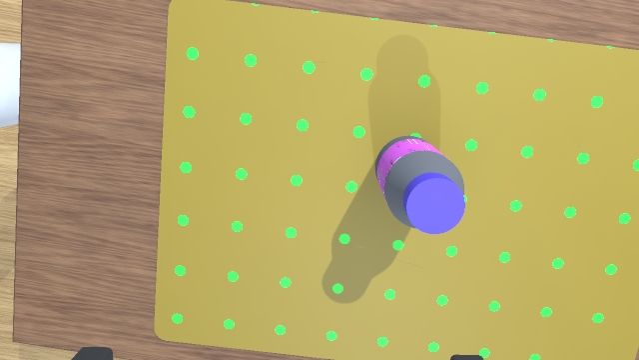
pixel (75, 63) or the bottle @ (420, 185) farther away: pixel (75, 63)
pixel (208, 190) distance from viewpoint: 36.1 cm
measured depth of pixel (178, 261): 37.4 cm
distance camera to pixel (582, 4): 33.0 cm
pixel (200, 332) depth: 38.7 cm
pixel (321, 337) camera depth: 38.6 cm
